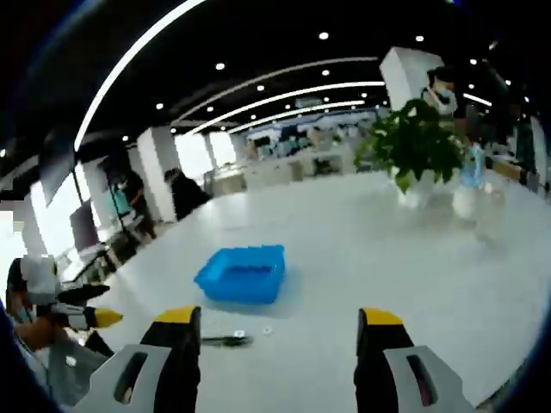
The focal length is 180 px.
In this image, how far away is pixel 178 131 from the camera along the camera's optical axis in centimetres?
327.1

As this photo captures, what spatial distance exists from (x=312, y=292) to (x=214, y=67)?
294.7cm

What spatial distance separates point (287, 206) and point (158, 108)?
124.40 inches

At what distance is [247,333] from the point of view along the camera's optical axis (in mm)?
237

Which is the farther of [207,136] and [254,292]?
[207,136]

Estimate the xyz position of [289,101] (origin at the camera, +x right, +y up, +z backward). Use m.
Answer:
(0.282, 2.824, -3.752)

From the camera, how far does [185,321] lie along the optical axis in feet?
0.240

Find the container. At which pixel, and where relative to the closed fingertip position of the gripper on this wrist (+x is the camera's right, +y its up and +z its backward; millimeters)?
(243, 274), offset (-78, -56, -245)

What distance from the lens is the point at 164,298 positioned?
30.1 centimetres

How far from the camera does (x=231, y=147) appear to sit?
13.119 feet

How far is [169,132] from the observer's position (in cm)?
290.3

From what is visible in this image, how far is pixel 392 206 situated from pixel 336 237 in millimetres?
369

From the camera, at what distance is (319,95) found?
356.6 cm

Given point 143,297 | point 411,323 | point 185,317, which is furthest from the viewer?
point 143,297

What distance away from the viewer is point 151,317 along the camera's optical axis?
0.246 meters

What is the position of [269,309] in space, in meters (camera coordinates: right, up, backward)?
(-0.014, -0.153, -0.282)

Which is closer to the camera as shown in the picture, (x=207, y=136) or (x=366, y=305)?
(x=366, y=305)

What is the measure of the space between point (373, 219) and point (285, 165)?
2.269 meters
